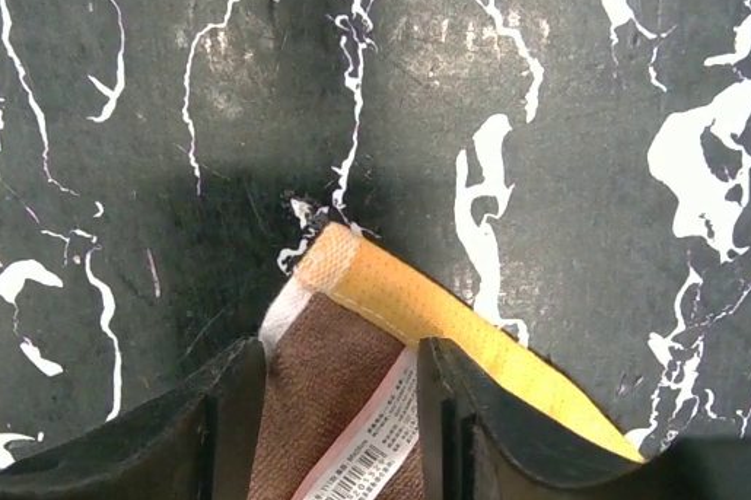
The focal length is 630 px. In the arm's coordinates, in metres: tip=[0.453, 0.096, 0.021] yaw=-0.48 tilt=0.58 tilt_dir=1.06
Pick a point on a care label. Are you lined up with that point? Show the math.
Care label: pixel (362, 454)
Spot straight below the gripper: (339, 350)
Offset right in the picture ≈ 0.005 m
Offset up in the picture ≈ -0.023 m
Picture right, in the arm's axes = (cos(yaw), sin(yaw)) = (cos(-0.48), sin(-0.48)) = (0.887, -0.462)
Picture up, in the arm's axes = (-sin(yaw), cos(yaw)) = (0.462, 0.887)
Move = offset right × picture right + offset up × picture up = 0.005 × (0.887, -0.462) + (-0.023) × (0.462, 0.887) = (-0.006, -0.023) m
Target = tip + move = (0.453, 0.096) + (-0.006, -0.023) = (0.447, 0.073) m
Distance to move = √((-0.006)² + (-0.023)²) = 0.024 m
Lined up (within 0.02 m)? 0.024 ≥ 0.02, so no
